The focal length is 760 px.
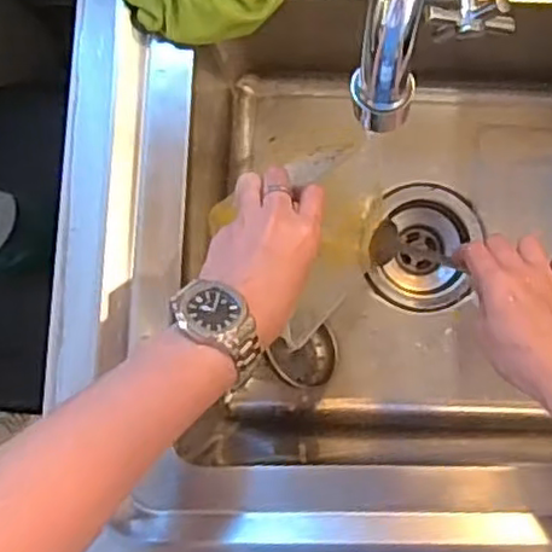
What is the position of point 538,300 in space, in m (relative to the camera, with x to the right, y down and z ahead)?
(0.168, 0.016, 0.472)

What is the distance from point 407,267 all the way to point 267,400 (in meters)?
0.18

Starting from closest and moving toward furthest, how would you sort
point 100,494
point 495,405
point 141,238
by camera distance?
point 100,494 < point 141,238 < point 495,405

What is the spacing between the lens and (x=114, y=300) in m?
0.50

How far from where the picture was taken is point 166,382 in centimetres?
41.1

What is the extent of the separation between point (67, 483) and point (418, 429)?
15.00 inches

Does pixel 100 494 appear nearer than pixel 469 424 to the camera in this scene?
Yes

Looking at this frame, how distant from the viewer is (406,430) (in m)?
0.68

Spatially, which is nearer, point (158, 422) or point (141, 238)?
point (158, 422)

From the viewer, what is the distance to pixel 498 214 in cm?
68.9

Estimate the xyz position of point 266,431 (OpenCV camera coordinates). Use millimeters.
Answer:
(-5, 134, 693)

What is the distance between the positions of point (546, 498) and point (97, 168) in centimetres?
38.6

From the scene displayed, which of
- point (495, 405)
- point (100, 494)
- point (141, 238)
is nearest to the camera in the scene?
point (100, 494)

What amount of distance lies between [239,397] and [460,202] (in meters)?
0.27

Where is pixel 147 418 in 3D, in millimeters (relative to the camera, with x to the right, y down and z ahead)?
(-61, 69, 401)

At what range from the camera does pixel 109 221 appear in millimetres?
509

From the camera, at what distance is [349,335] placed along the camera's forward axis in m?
0.71

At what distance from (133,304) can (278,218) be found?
114mm

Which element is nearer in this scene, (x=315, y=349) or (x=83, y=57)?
(x=83, y=57)

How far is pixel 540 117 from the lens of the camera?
68.1cm

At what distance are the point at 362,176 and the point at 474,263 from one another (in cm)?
20.8

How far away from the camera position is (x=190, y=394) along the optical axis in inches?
16.28

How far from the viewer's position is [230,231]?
1.539ft
